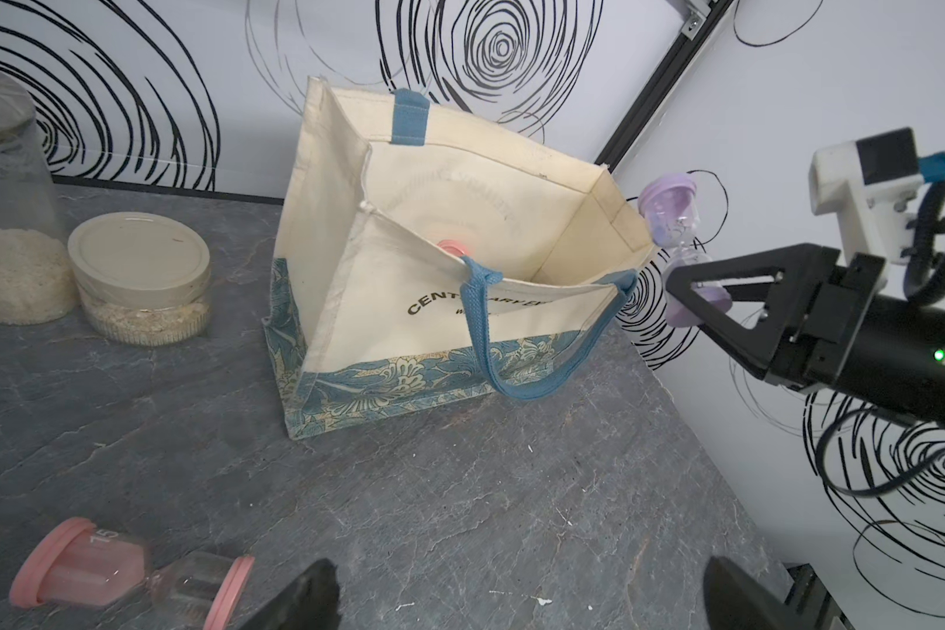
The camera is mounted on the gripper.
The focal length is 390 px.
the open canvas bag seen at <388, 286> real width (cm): 30
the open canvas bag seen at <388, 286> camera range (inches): 11
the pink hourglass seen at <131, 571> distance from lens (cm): 24
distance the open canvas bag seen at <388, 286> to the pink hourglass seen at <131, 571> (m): 0.22
